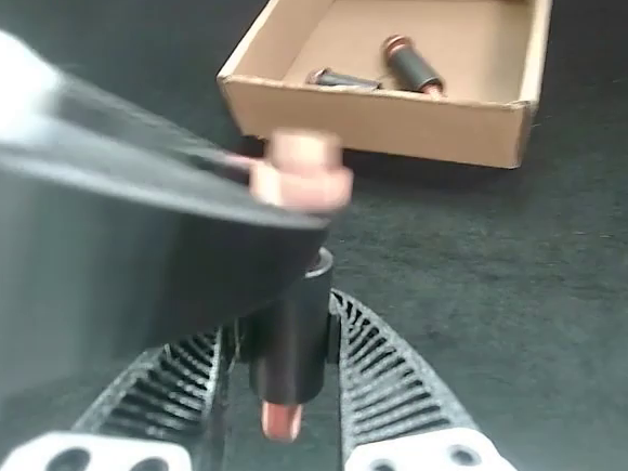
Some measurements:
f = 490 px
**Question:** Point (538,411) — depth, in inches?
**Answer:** 7.0 in

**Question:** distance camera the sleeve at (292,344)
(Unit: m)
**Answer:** 0.116 m

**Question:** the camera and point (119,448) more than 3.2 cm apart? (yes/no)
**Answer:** yes

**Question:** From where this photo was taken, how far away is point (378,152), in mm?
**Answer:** 267 mm

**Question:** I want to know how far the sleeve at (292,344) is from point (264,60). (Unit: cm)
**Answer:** 22.0 cm

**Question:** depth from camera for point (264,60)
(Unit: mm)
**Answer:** 291 mm

